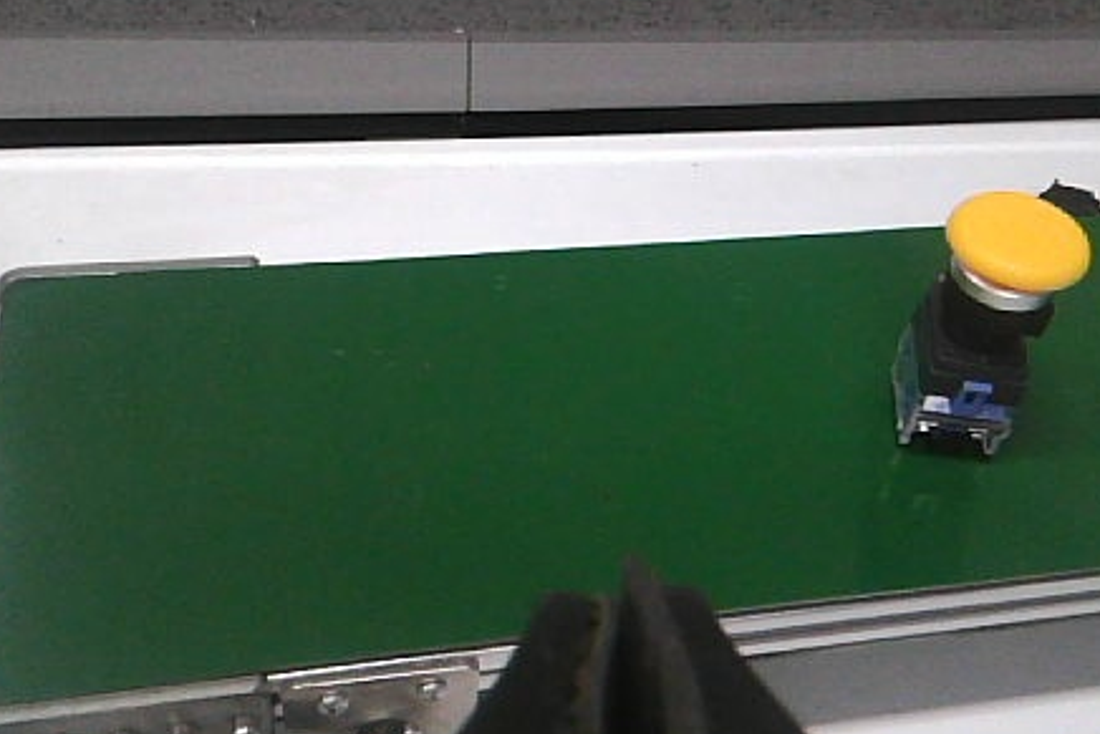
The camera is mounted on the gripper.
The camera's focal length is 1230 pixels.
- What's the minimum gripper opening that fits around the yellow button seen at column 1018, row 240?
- My estimate is 3.7 cm.
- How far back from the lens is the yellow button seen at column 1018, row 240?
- Somewhere near 33.6 cm.
